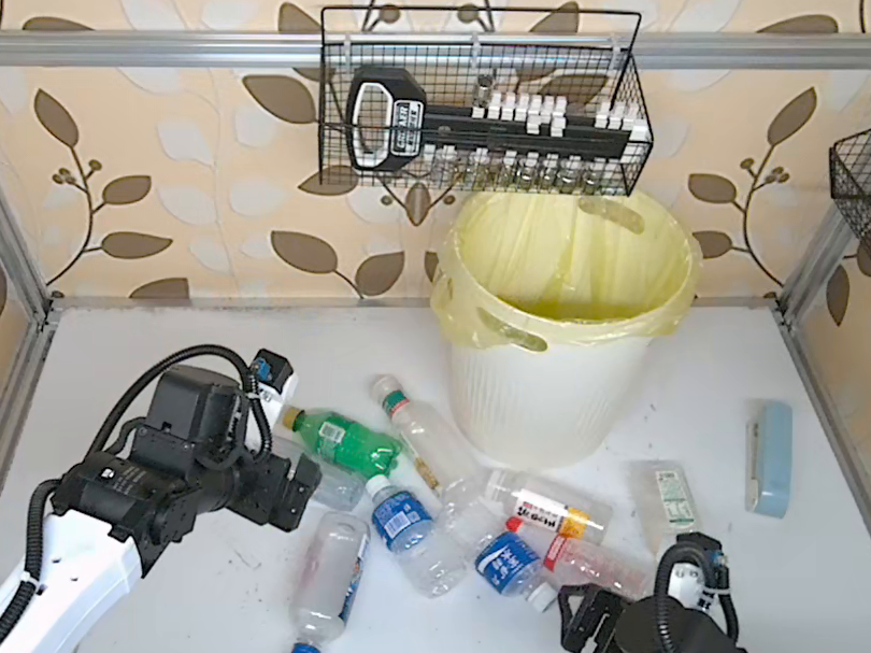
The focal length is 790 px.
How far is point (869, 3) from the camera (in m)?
0.903
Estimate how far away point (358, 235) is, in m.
1.155
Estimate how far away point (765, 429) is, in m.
1.013
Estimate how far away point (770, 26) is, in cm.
92.1
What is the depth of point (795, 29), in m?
0.923
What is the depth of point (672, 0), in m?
0.901
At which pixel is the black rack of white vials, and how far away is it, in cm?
(561, 141), 83.1 cm
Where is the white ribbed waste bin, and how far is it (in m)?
(545, 409), 0.929 m
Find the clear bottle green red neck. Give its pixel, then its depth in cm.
(427, 441), 102.6 cm
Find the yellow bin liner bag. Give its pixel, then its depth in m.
(536, 271), 1.060 m
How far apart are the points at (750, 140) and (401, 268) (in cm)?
50.3
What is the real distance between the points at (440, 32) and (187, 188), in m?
0.399
